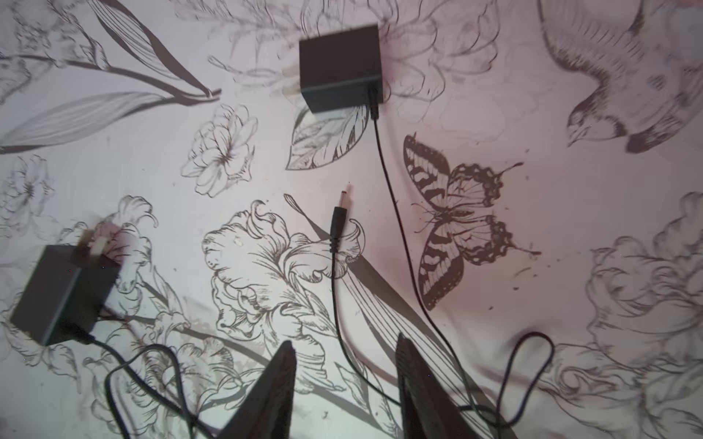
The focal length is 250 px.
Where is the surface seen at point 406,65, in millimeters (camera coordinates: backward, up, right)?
(-165, 92, 41)

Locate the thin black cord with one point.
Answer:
(335, 304)

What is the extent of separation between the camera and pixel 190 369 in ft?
0.517

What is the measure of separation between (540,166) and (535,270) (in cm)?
5.6

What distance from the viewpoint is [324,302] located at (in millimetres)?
150

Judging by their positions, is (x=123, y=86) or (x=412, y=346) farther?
(x=123, y=86)

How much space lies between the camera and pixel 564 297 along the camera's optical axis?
0.131 m

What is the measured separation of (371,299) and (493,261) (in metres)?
0.071

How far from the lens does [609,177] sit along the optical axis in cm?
13.6

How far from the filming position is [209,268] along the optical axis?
166mm

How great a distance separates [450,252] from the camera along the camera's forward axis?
143 millimetres

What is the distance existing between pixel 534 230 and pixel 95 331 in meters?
0.290

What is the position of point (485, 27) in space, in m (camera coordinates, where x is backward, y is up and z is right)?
(-0.160, 0.113, 0.091)

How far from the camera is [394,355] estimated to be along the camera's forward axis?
0.458ft

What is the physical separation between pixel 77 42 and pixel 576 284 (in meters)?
0.409

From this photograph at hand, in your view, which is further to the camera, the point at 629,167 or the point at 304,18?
the point at 304,18

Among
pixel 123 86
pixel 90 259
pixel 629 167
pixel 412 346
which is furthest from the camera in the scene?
pixel 123 86

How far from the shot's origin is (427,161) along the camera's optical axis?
0.153 meters

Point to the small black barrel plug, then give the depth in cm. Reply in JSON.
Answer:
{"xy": [339, 220], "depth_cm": 15.4}
